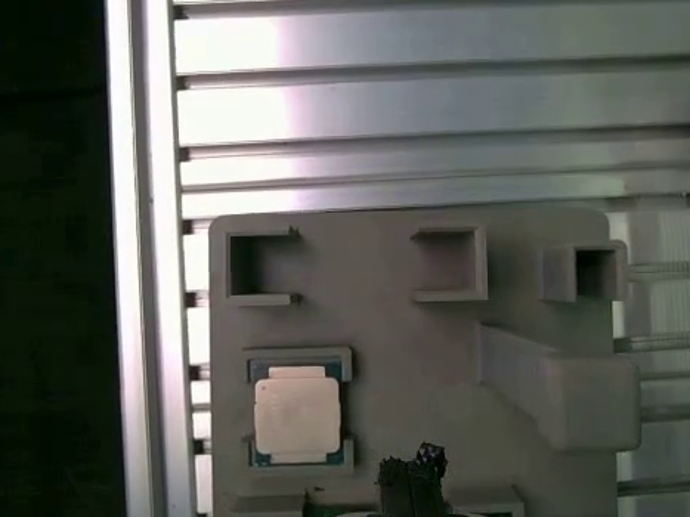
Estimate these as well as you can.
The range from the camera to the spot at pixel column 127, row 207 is 32 cm.
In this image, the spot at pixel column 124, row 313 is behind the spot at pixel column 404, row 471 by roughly 16 cm.
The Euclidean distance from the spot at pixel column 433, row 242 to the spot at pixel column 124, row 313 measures 17 cm.
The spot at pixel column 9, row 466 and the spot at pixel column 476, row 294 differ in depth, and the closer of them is the spot at pixel column 476, row 294.
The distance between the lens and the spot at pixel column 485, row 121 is 32 cm.
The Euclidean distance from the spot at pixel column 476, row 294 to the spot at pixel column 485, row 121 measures 11 cm.
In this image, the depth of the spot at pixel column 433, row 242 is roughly 32 cm.
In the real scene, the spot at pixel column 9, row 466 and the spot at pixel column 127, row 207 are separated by 108 cm, point to point.
